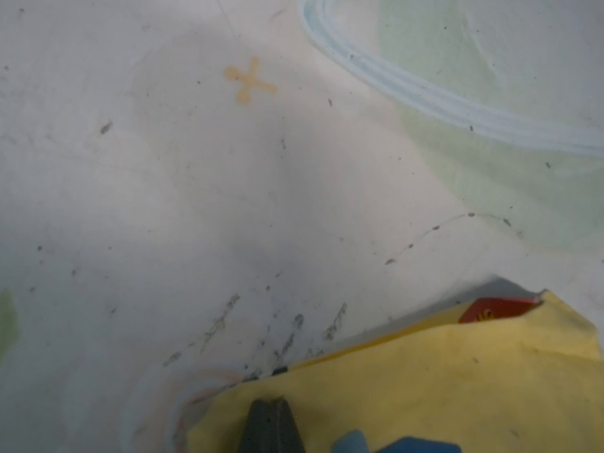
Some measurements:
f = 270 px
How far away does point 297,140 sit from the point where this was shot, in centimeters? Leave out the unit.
12.5
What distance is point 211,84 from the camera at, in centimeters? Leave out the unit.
11.8
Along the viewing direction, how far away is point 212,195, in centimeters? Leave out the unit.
10.7
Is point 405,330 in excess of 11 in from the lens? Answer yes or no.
no
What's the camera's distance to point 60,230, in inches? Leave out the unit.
3.4
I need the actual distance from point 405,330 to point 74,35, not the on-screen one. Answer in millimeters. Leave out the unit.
175
